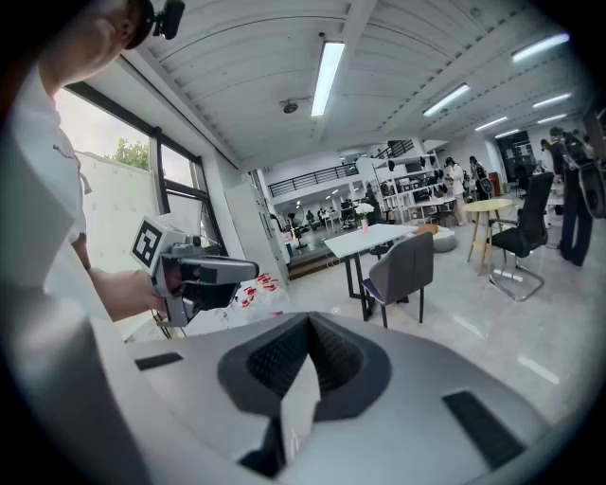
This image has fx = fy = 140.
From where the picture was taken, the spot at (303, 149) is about 3.0m away.
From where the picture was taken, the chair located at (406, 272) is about 0.7m away.
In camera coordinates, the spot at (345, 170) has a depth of 4.5m.
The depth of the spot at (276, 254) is 2.3m.
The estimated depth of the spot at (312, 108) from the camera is 1.5m.
